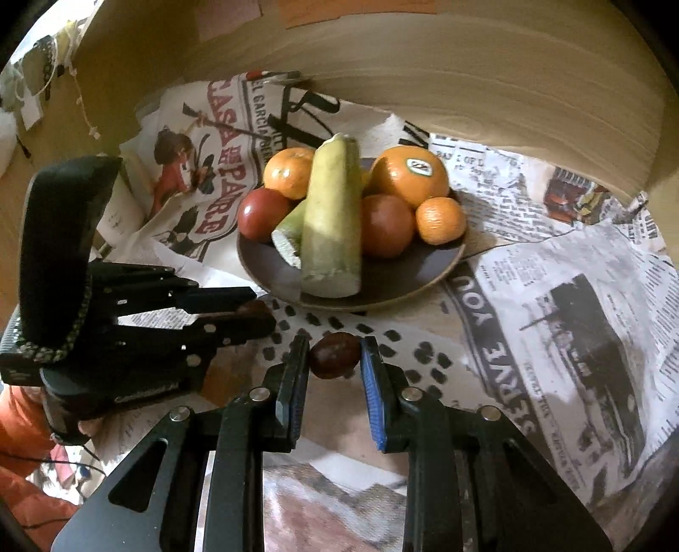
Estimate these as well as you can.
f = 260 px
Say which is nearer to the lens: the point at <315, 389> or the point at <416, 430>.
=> the point at <416, 430>
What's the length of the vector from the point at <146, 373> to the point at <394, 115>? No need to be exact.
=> 334mm
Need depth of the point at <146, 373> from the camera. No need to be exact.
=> 85mm
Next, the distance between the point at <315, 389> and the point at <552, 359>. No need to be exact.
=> 158mm
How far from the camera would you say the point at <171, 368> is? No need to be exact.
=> 95mm
